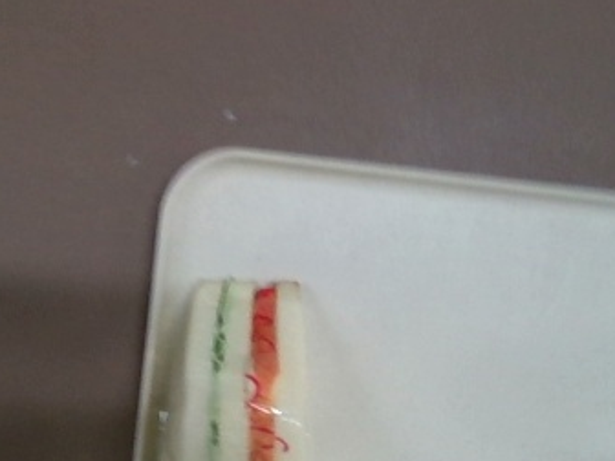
Which is the more distant of the point at 147,149 and the sandwich at 237,449?
I think the point at 147,149.
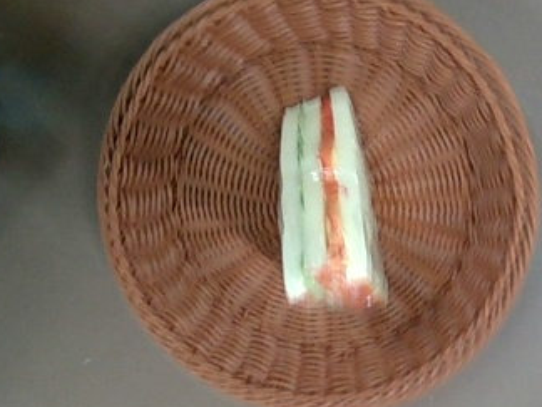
Which is the more distant of the point at 251,283 and the sandwich at 330,200?
I think the point at 251,283.
